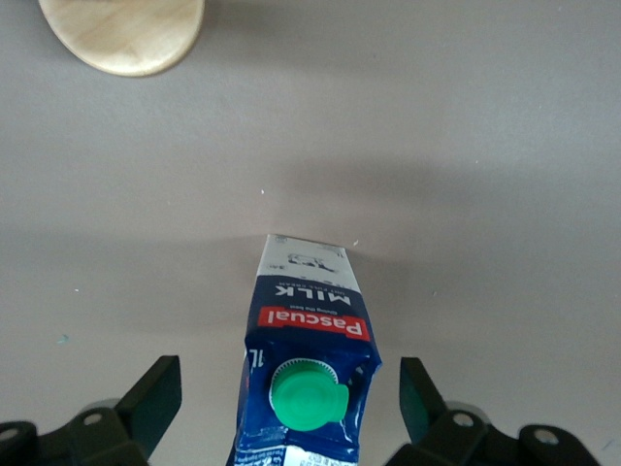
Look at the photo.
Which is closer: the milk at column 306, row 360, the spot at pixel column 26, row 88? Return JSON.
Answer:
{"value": "milk at column 306, row 360"}
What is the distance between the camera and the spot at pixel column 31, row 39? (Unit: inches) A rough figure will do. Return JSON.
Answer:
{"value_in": 12}
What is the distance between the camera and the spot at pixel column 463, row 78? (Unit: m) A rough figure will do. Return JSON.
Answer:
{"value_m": 0.33}
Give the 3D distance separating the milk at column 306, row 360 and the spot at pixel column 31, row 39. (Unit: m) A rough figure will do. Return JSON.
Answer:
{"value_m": 0.34}
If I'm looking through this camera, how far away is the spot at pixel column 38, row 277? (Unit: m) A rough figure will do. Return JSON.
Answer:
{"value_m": 0.36}
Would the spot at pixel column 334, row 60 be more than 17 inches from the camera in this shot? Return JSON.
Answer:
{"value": false}
